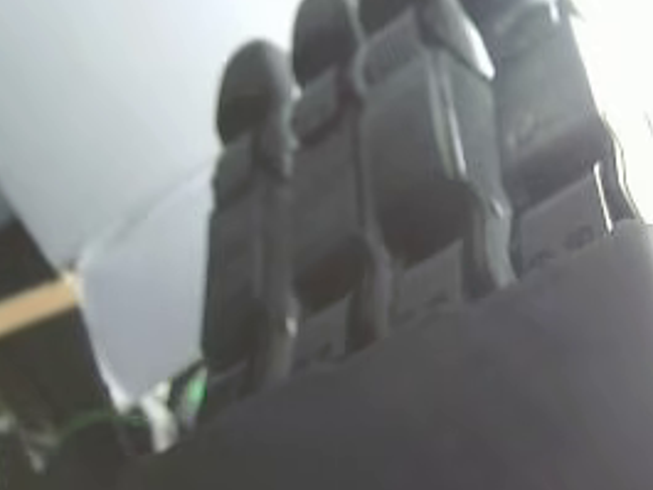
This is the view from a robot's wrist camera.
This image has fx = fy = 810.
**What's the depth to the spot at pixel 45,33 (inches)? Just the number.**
8.8

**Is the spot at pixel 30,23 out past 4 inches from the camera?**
yes

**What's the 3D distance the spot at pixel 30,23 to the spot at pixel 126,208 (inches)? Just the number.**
2.3

